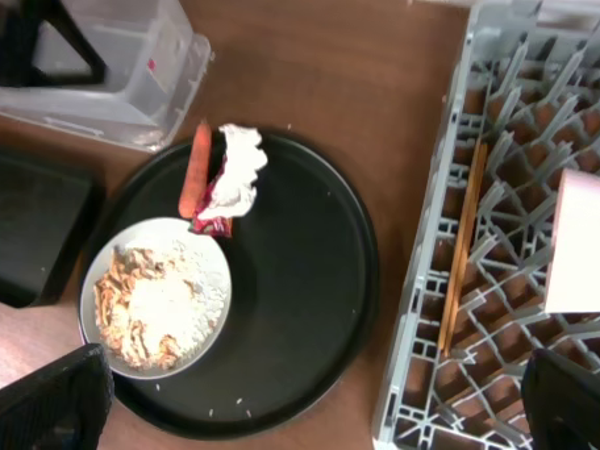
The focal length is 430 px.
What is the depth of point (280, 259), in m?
0.51
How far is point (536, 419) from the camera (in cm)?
8.9
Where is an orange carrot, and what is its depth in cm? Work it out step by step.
Position in the image: (201, 145)
Opposite edges: (187, 217), (208, 125)
Apparent size = √((208 − 187)² + (217 − 125)²) = 94 px
Real size ≈ 12.1 cm
Depth = focal length × real size ÷ apparent size = 430 × 12.1 ÷ 94 = 55.4 cm
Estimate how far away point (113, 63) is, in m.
0.64
